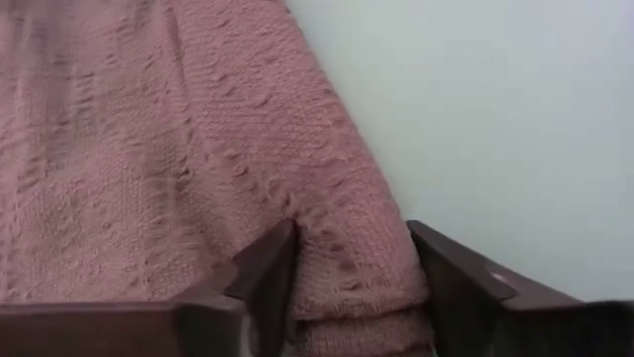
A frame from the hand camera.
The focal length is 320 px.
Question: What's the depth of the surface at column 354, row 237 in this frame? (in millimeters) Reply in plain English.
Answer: The surface at column 354, row 237 sits 95 millimeters from the camera.

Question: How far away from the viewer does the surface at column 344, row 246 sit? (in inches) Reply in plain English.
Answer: The surface at column 344, row 246 has a depth from the camera of 4 inches.

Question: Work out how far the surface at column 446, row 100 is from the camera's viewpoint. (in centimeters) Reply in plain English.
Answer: The surface at column 446, row 100 lies at roughly 12 centimeters from the camera.

